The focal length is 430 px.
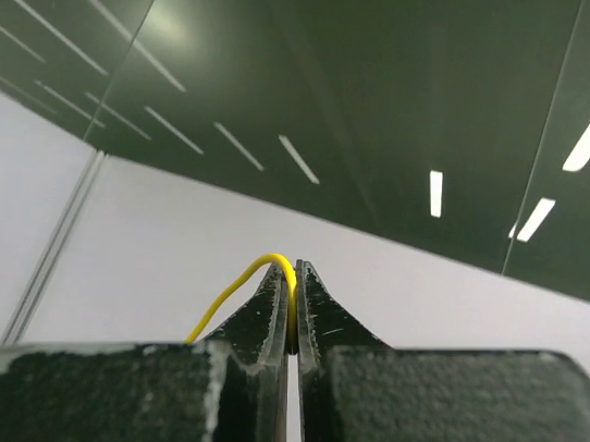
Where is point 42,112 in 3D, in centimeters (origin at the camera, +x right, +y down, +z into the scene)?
(-56.7, -24.4, 95.1)

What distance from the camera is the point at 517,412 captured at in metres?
0.03

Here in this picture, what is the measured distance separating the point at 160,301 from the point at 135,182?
0.28 metres

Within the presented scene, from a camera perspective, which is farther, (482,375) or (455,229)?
(455,229)

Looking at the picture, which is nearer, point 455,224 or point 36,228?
point 455,224

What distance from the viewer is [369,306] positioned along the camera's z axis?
2.410 ft

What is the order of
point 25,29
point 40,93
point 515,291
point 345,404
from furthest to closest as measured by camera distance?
point 40,93
point 25,29
point 515,291
point 345,404

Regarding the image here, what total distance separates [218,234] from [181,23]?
0.40 m

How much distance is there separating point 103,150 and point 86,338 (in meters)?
0.42

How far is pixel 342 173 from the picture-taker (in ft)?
2.45

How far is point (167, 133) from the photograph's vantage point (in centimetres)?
82.9

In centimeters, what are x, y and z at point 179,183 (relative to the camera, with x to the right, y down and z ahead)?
(-25.3, -8.2, 93.0)

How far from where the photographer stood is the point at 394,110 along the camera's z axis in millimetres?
603

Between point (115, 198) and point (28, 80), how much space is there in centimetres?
29.1

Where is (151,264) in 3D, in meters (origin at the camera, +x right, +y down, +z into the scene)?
(-0.303, 0.091, 0.900)

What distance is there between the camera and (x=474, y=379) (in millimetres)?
33

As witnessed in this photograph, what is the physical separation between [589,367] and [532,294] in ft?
0.41

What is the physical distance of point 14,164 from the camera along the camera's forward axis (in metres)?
0.89

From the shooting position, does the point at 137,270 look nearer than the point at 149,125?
No

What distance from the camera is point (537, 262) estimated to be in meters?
0.73

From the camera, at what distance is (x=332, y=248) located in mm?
780

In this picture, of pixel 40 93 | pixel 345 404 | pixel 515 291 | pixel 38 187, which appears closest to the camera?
pixel 345 404
